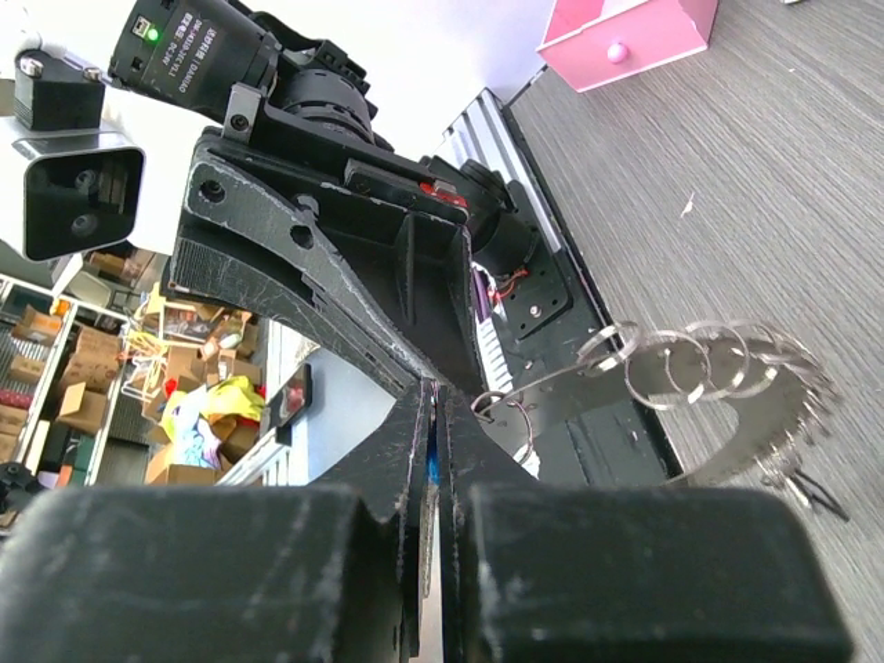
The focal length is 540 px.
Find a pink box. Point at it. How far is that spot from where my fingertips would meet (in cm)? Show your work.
Where the fingertips would meet: at (433, 396), depth ≈ 14.9 cm
Pink box: at (600, 42), depth ≈ 52.3 cm
Forward = object depth − fingertip depth = 52.3 − 14.9 = 37.4 cm
Right of the fingertips ≈ 15.5 cm
Down from the fingertips ≈ -29.9 cm
Total distance = √(forward² + right² + down²) = √(37.4² + 15.5² + (-29.9)²) = 50.3 cm
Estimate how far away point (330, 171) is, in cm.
20.4
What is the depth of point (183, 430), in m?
2.702
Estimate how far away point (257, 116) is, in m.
0.184
